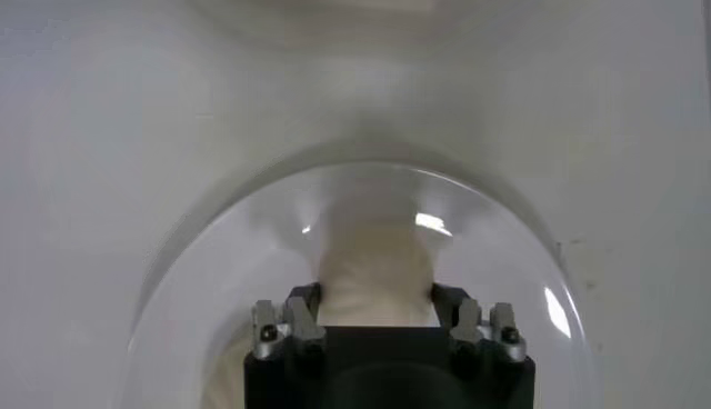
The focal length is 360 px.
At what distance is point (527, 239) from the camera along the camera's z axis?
0.260 m

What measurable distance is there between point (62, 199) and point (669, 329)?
0.466 metres

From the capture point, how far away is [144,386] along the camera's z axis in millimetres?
235

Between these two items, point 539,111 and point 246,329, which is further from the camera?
point 539,111

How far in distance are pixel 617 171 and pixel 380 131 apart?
196mm

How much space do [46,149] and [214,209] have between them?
0.118 meters

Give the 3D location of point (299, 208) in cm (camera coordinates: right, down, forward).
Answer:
(-4.0, 0.2, 24.3)

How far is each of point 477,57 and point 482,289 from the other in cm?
17.7

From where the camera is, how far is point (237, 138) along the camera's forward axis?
25.7 cm

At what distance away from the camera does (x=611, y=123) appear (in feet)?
0.959

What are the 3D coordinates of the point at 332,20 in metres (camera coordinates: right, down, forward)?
(-0.020, -0.137, 0.268)

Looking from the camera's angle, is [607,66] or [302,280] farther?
[607,66]

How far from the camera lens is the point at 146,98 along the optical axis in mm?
251

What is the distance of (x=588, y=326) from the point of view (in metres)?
0.285

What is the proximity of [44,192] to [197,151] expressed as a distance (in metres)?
0.102

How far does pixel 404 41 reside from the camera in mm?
274

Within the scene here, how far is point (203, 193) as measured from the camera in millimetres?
253

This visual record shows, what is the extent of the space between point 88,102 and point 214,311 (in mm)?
167

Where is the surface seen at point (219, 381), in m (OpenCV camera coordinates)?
(-0.093, 0.116, 0.239)

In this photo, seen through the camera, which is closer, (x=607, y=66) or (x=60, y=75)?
(x=60, y=75)

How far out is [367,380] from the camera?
0.421ft
